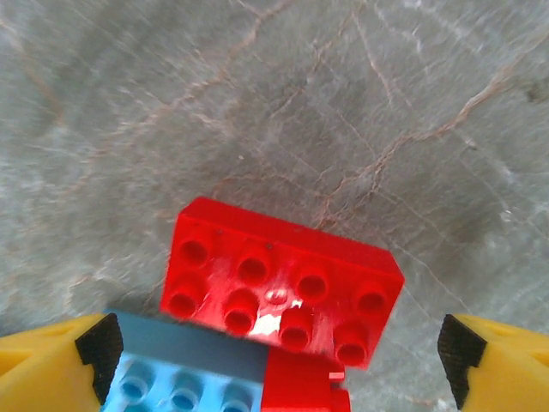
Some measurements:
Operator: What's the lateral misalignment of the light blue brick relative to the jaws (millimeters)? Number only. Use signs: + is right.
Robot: -32
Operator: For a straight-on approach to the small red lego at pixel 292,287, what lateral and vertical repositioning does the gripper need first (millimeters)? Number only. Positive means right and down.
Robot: [4, -12]
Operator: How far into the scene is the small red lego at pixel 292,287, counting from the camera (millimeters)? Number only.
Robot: 91
